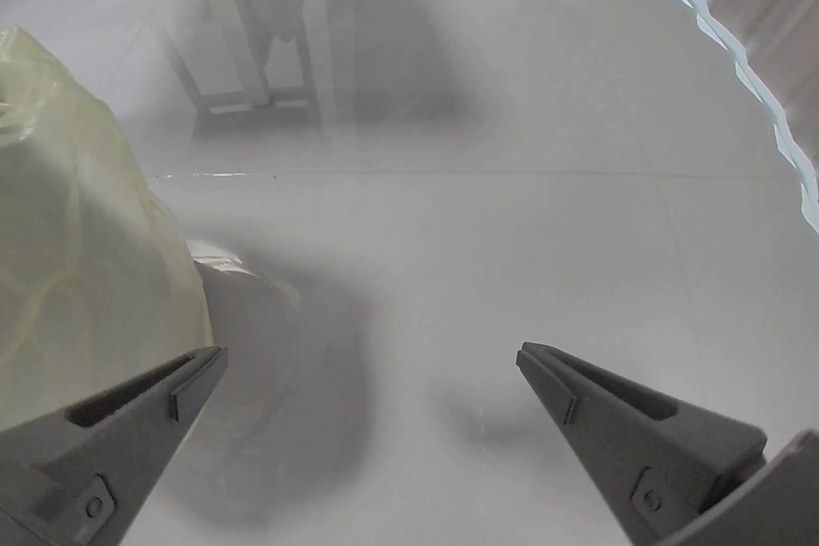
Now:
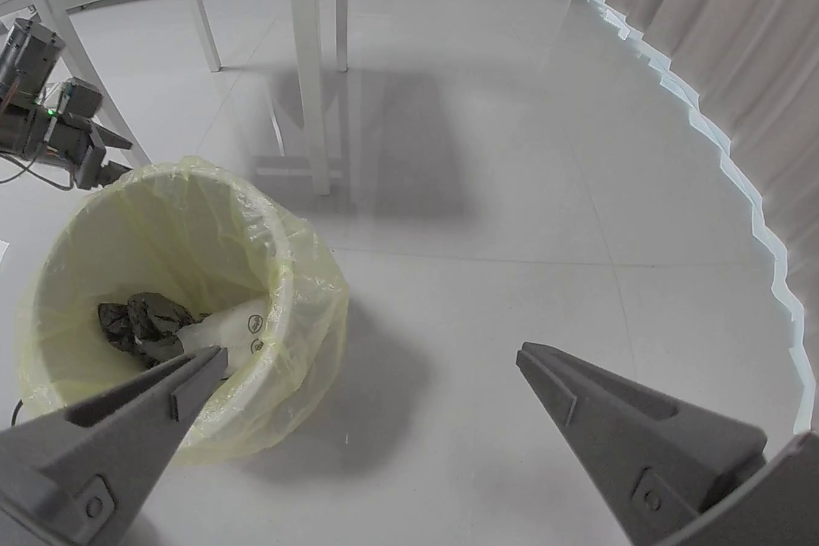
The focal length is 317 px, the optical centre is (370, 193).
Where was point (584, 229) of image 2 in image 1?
[616, 132]
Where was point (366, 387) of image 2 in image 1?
[343, 374]
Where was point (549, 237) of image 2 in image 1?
[578, 140]
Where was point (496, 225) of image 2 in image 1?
[507, 127]
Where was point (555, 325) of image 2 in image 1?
[601, 257]
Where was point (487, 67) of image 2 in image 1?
out of view
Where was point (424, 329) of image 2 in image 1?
[422, 278]
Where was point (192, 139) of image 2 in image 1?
[108, 70]
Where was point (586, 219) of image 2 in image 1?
[617, 119]
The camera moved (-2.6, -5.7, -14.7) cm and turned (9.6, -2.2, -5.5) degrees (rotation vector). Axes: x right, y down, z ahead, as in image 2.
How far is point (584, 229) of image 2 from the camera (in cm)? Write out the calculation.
In image 1: (616, 132)
Lens distortion: too large to triangulate
Depth ≈ 51.6 cm
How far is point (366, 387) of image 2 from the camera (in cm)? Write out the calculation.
In image 1: (343, 374)
Lens distortion: too large to triangulate
Depth ≈ 36.7 cm
